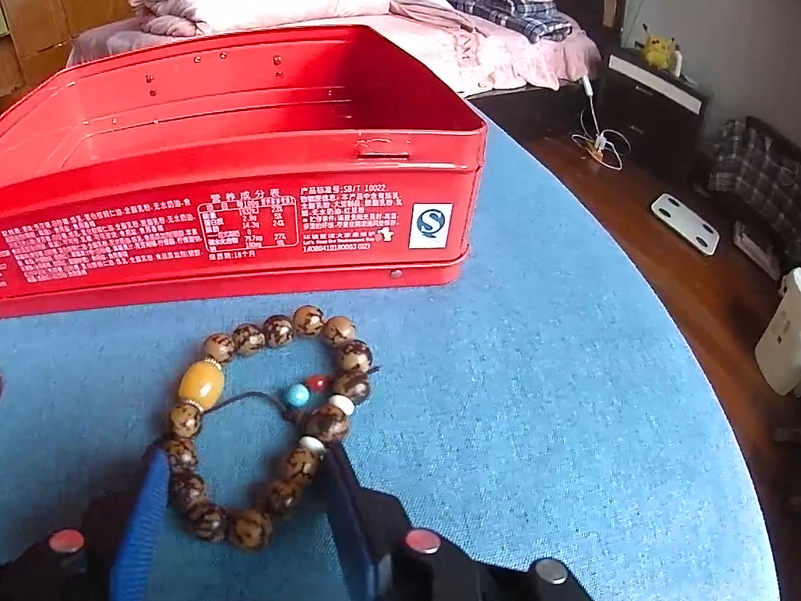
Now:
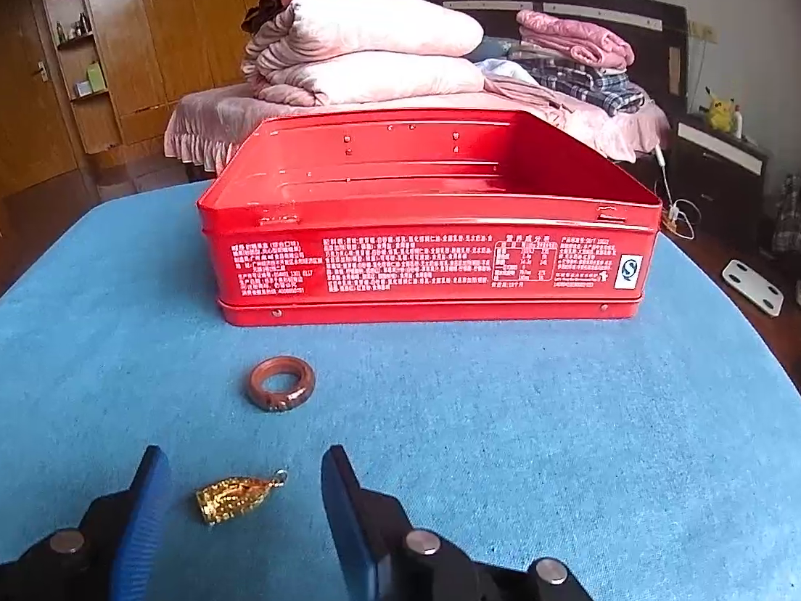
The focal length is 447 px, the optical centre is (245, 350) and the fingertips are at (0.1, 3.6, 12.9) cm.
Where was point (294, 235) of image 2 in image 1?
out of view
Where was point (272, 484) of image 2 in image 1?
out of view
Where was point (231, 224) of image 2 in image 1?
out of view
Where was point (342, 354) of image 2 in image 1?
[47, 352]
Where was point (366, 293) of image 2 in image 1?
[65, 281]
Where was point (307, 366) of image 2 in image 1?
out of view
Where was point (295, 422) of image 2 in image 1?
out of view
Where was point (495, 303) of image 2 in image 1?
[223, 279]
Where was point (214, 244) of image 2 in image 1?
out of view
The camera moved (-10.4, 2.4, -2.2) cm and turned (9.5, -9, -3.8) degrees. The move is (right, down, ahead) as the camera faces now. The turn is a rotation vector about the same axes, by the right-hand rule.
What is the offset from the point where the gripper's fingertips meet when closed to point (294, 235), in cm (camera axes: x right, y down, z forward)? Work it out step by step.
In image 1: out of view, so can't triangulate
Depth by eye ~ 19.7 cm
Right of the camera = (x - centre x) * depth / focal length = (294 - 245) * 19.7 / 447 = 2.2 cm
Down from the camera = (y - centre y) * depth / focal length = (235 - 350) * 19.7 / 447 = -5.1 cm
Offset = (right, down, depth) - fingertips = (2.2, -5.1, 19.7) - (0.1, 3.6, 12.9) = (2.1, -8.7, 6.8) cm
Between the fingers? no
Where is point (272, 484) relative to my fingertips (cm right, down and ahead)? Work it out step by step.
In image 1: out of view, so can't triangulate
Depth by eye ~ 15.4 cm
Right of the camera ~ 1.0 cm
Down from the camera ~ 4.8 cm
Offset = (right, down, depth) - fingertips = (1.0, 4.8, 15.4) - (0.1, 3.6, 12.9) = (0.9, 1.2, 2.5) cm
Between the fingers? no
